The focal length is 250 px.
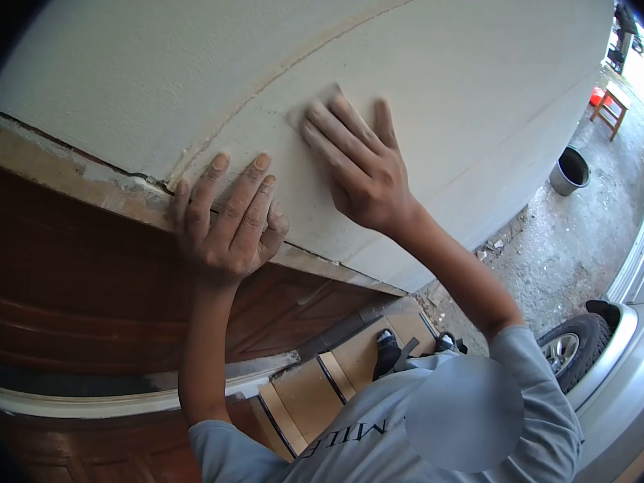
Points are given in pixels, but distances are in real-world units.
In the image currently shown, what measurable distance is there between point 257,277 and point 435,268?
1.324ft

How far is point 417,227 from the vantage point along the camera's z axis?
0.249 m

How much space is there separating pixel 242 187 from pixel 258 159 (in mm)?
24

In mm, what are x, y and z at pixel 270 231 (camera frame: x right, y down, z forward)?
(-45, -9, 213)

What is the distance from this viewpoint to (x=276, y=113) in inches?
6.00

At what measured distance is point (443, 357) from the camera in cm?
49.6

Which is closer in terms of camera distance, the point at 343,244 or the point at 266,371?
the point at 343,244

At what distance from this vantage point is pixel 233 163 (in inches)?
6.73

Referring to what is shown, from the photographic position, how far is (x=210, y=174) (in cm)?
15.4

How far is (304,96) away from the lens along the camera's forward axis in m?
0.149

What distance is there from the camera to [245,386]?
1.180m

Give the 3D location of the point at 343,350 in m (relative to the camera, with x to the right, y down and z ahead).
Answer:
(0.124, 0.659, 1.393)

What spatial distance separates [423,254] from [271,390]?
1.426 meters

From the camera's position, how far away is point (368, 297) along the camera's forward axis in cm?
137.1

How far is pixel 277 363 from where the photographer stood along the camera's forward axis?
1364 mm

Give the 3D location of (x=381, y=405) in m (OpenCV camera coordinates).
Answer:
(0.073, 0.208, 0.257)

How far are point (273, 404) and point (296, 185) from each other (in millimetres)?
1440

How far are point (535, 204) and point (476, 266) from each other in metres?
1.747

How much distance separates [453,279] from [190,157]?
29.2 cm
